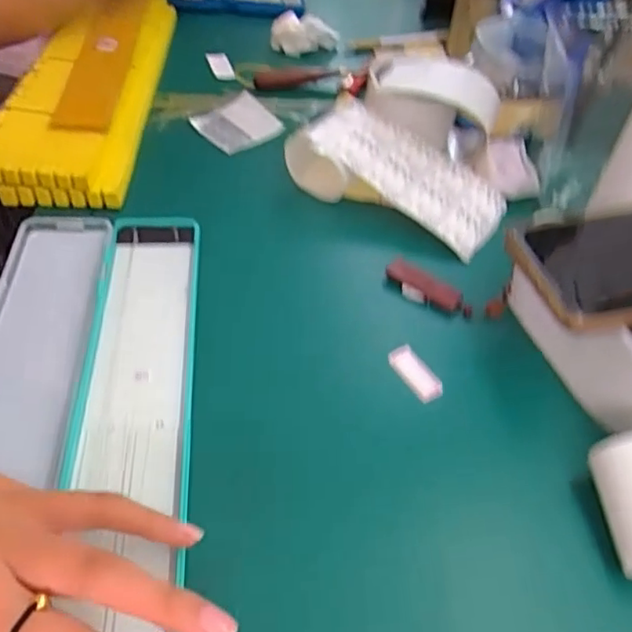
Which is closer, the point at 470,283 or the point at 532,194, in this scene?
the point at 470,283

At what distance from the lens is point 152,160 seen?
1.641 feet

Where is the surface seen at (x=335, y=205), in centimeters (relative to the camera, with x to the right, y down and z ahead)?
(1.5, -8.4, 45.6)

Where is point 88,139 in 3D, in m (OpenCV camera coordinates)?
(-0.164, -0.128, 0.436)

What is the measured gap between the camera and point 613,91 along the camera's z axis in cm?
50.3

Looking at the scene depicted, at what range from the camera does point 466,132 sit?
53.8 centimetres

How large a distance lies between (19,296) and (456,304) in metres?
0.27

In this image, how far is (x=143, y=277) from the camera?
39.1cm

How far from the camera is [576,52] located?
0.48m

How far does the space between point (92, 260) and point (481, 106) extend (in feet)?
1.14

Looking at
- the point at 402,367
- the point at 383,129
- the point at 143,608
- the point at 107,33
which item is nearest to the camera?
the point at 143,608

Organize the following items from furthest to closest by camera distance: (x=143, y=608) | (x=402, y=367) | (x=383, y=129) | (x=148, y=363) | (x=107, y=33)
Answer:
(x=107, y=33)
(x=383, y=129)
(x=148, y=363)
(x=402, y=367)
(x=143, y=608)

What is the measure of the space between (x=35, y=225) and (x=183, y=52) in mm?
419

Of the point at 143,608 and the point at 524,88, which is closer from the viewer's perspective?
the point at 143,608

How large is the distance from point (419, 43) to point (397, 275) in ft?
1.29

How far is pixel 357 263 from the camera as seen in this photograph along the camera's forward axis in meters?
0.47

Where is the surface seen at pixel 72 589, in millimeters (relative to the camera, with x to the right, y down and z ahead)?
(-85, 95, 214)

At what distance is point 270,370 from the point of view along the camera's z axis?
537 mm

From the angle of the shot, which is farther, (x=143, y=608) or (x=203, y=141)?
(x=203, y=141)

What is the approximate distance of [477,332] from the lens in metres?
0.40

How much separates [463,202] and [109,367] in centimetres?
27.6

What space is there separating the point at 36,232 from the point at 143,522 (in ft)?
0.76

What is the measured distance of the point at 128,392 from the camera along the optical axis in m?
0.41
